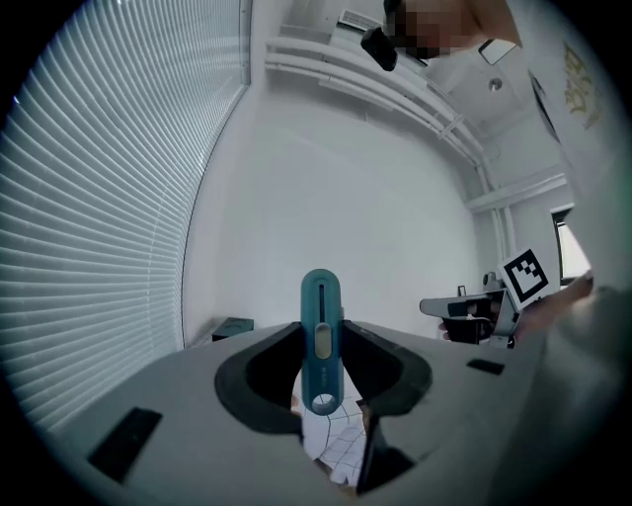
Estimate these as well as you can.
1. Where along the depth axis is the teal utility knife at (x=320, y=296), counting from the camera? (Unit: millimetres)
About 115 mm
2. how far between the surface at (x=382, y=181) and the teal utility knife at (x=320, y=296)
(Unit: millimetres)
About 1284 mm
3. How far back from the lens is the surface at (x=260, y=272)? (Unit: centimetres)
About 80.8 cm
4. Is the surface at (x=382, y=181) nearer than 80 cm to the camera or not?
No
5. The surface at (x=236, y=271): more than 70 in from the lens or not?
No
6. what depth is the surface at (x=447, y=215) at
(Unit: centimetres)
About 128.9 cm
